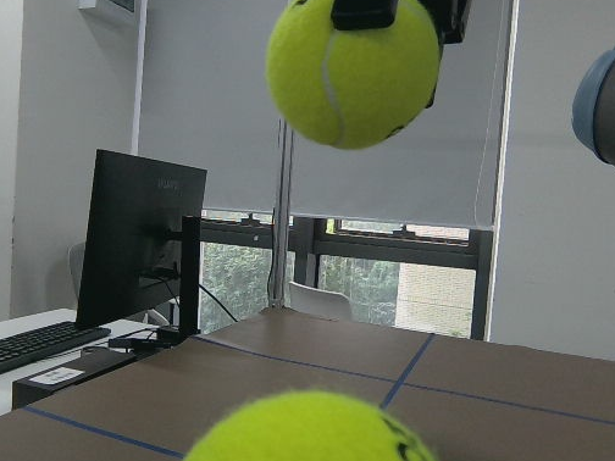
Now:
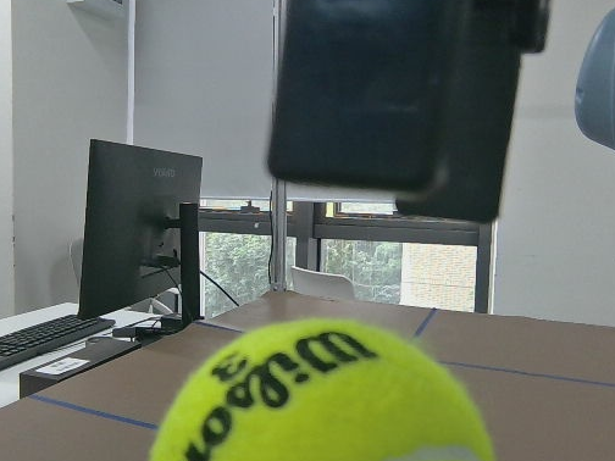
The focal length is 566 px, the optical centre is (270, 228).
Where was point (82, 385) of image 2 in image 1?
[75, 398]
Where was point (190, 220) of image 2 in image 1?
[192, 233]
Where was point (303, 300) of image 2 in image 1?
[301, 319]
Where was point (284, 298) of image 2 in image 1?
[283, 316]
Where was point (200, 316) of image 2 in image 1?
[197, 329]
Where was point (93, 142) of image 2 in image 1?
[99, 152]
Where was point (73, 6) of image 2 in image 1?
[85, 12]
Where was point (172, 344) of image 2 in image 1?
[168, 358]
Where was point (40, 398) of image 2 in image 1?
[34, 410]
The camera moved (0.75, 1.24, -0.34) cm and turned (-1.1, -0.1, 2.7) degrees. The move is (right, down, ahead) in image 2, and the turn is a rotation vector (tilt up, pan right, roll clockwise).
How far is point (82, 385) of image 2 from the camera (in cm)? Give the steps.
In image 1: (75, 398)
Lens distortion: small
Corrected for the turn = (75, 398) rotated by (1.1, 0.1, -2.7) degrees = (85, 395)
Parallax in y = 395 - 385 = 10 px
Pixels from centre = 395 - 228 = 167 px
Depth = (focal length × move down - pixels from centre × move ahead) / parallax = (566 × 1.24 - 167 × (-0.34)) / 10 = (701.84 - (-56.78)) / 10 = 758.62 / 10 = 75.9 cm
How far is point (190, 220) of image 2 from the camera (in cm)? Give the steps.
In image 1: (192, 233)
Lens distortion: small
Corrected for the turn = (192, 233) rotated by (1.1, 0.1, -2.7) degrees = (193, 226)
Parallax in y = 226 - 220 = 6 px, too small to triangulate
Depth by eye ≈ 119.1 cm
